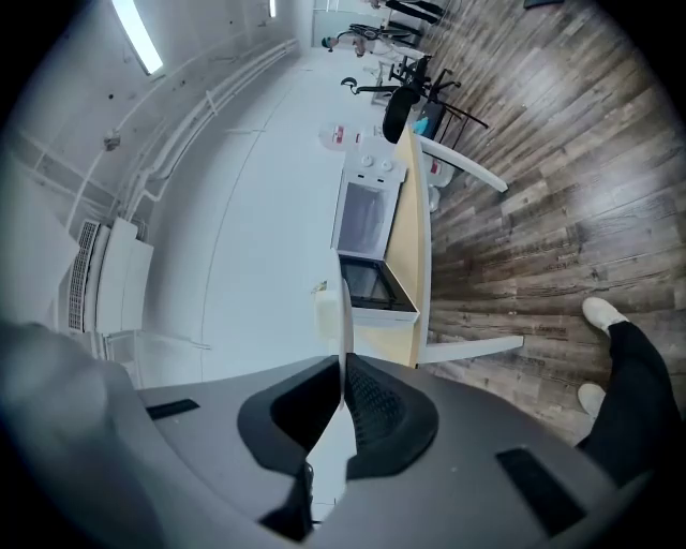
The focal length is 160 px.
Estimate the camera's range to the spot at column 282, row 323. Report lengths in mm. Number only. 1280
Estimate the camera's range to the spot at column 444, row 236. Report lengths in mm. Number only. 1282
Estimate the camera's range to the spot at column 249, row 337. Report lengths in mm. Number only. 1221
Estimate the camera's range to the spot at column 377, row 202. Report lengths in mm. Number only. 634
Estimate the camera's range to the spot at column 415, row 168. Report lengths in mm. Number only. 502
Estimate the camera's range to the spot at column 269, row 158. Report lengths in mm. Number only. 1471
